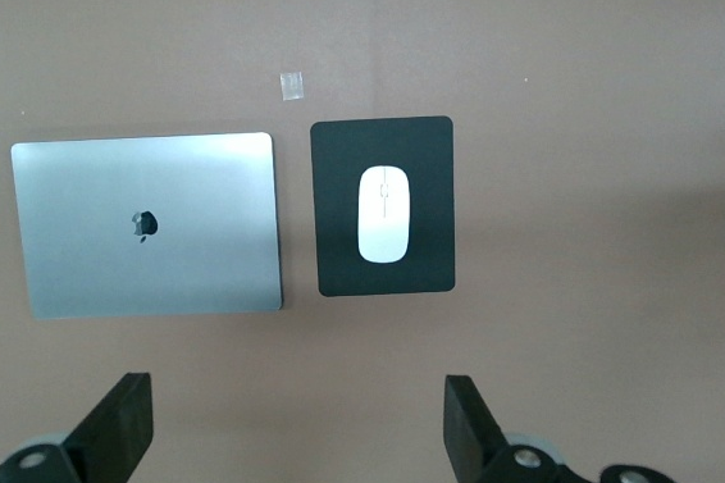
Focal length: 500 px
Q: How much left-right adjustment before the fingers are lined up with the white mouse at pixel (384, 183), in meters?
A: Right by 0.072 meters.
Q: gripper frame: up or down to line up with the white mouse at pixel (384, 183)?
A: Up.
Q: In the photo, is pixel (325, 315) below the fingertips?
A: No.
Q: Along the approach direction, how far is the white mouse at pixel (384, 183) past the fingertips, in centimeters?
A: 41.8 centimeters.
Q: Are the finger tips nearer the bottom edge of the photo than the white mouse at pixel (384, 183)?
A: Yes.
